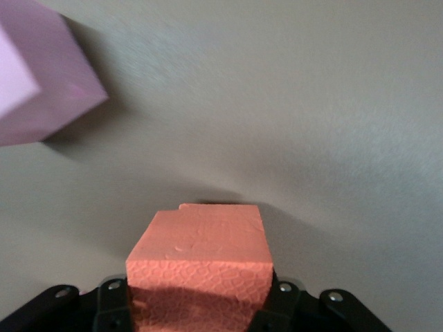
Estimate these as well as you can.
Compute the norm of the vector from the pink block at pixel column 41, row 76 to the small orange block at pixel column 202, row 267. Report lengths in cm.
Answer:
11.4cm
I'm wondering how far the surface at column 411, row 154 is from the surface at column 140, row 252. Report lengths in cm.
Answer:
17.1cm
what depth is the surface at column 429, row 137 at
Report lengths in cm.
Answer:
16.7cm
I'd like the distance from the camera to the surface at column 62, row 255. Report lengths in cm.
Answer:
20.3cm
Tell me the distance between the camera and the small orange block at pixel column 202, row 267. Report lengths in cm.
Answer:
11.1cm
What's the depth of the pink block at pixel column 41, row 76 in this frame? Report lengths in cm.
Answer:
12.4cm
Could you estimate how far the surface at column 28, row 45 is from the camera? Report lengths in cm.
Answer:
12.6cm
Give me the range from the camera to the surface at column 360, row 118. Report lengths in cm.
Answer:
16.7cm
